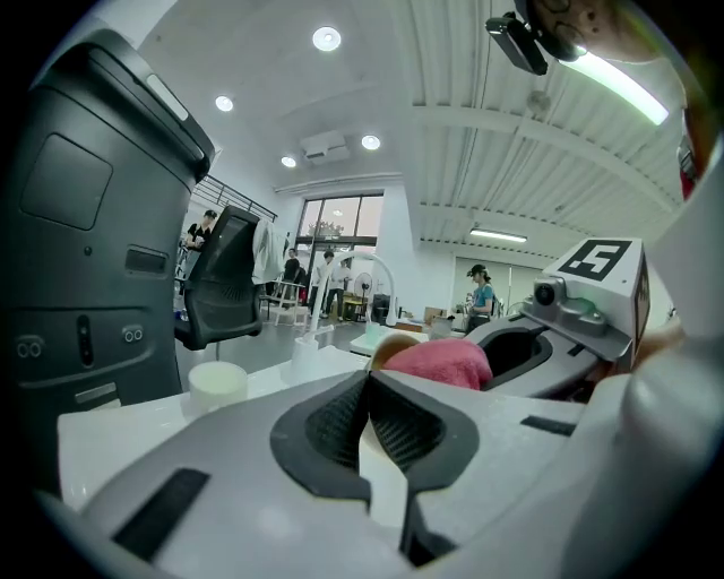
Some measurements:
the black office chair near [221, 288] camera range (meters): 0.65
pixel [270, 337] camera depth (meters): 2.02
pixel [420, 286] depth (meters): 4.51
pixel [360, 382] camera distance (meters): 0.09
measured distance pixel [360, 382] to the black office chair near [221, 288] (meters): 0.86
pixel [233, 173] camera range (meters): 3.87
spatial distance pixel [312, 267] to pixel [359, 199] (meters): 2.75
